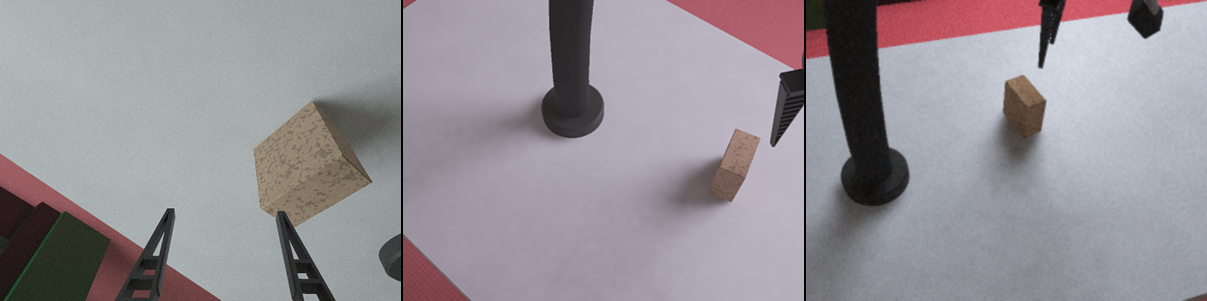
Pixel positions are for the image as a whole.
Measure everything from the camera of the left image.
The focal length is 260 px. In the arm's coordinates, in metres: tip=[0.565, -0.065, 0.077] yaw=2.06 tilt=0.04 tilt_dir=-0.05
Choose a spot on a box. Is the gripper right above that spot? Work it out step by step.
Box: pixel (306, 167)
Going straight down, the gripper lands at: (227, 122)
Error right in the image ≈ 0.049 m
Error up in the image ≈ 0.007 m (as if seen from straight overhead; perspective puts the point's pixel below the landing spot)
Image right, in the arm's axes = (cos(yaw), sin(yaw)) = (cos(2.06), sin(2.06)) = (-0.470, 0.883)
Image up, in the arm's axes = (-sin(yaw), cos(yaw)) = (-0.883, -0.470)
Move = error right × image right + error up × image up = 0.049 × (-0.470, 0.883) + 0.007 × (-0.883, -0.470) = (-0.029, 0.040) m
Target = tip + move = (0.565, -0.065) + (-0.029, 0.040) = (0.536, -0.025) m
Length of the move = √((-0.029)² + 0.040²) = 0.049 m
Lined up (within 0.02 m)? 0.049 ≥ 0.02, so no
